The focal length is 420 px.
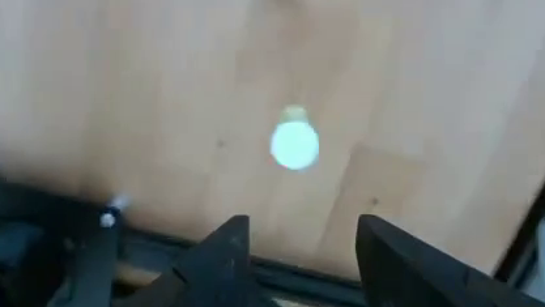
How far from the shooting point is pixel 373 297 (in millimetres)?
94

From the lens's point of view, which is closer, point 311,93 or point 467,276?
point 467,276

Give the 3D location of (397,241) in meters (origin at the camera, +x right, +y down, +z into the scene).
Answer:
(0.026, 0.018, 0.089)

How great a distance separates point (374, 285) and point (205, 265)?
0.040 meters

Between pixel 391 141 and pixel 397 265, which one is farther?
pixel 391 141

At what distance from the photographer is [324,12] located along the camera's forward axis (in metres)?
0.260

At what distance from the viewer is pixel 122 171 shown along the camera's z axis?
0.289 metres

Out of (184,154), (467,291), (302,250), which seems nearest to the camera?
(467,291)

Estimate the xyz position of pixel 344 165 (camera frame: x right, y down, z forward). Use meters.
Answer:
(0.049, 0.008, 0.295)

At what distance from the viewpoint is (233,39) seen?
0.263 metres

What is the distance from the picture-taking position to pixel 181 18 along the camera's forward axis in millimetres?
257

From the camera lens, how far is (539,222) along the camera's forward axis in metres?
0.311

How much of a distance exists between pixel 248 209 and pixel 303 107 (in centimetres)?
8.3

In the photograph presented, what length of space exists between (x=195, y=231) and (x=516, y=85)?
0.241m

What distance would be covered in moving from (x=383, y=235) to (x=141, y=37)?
0.217 m

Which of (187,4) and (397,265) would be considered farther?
(187,4)

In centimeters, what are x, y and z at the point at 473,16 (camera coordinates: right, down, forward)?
(12.4, -8.4, 26.5)

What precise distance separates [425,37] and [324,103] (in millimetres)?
74

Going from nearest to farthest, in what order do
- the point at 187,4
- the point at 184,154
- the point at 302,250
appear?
the point at 187,4 < the point at 184,154 < the point at 302,250

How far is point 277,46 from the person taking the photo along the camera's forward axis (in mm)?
265

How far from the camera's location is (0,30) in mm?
254

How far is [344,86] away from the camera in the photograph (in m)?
0.276

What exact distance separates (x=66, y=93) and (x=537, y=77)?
0.307 meters
